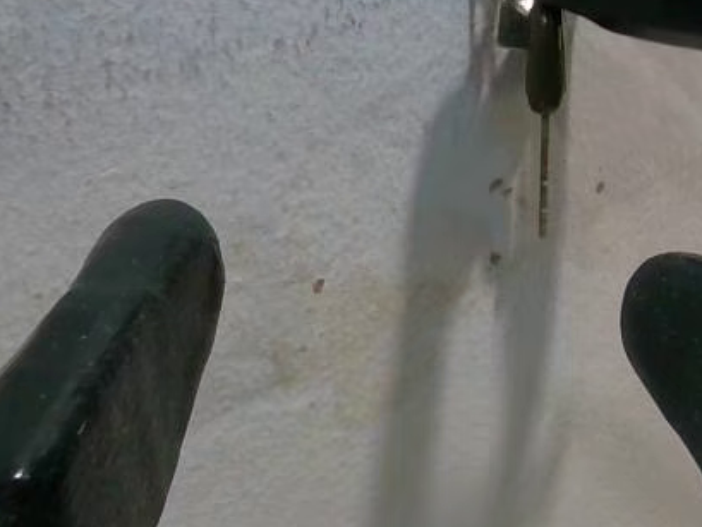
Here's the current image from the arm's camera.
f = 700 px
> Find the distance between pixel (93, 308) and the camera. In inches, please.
2.9 inches
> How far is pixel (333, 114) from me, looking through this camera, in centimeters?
17.9 centimeters
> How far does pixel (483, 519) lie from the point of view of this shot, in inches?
11.0 inches
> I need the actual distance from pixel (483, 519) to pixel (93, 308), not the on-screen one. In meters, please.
0.240 meters
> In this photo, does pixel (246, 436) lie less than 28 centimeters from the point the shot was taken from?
yes
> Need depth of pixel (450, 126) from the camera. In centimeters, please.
20.0 centimeters
